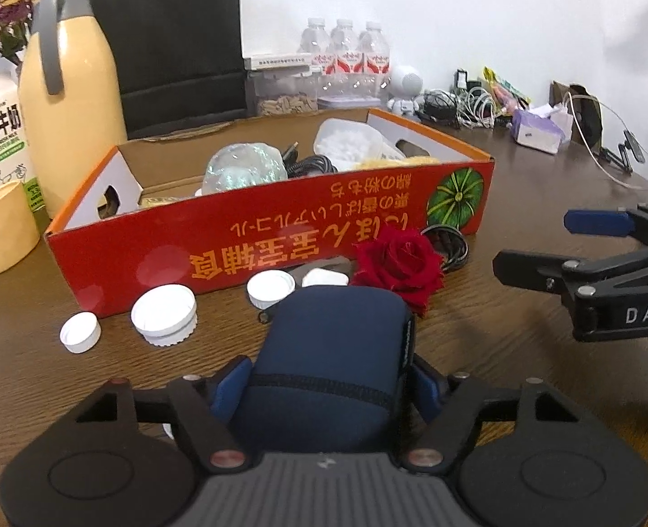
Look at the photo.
Question: In terms of distance from the camera, by what margin does the spot at pixel <159, 52> exceed the spot at pixel <450, 223>?
Answer: About 13.5 cm further away.

Question: What is the true 3D distance from the spot at pixel <511, 53> to the spot at pixel <184, 35>?
Answer: Approximately 89.7 cm.

Question: Which one is more distant from the lens: the spot at pixel <221, 381> or the spot at pixel <511, 53>?
Answer: The spot at pixel <511, 53> is more distant.

Question: Tell me whether the spot at pixel <184, 35> is closer to the camera than the spot at pixel <572, 77>.
Answer: yes

Question: I need the actual distance from the spot at pixel <221, 381> to the spot at pixel <159, 52>, not the on-screen one.
Answer: Best guess: 50.9 cm.

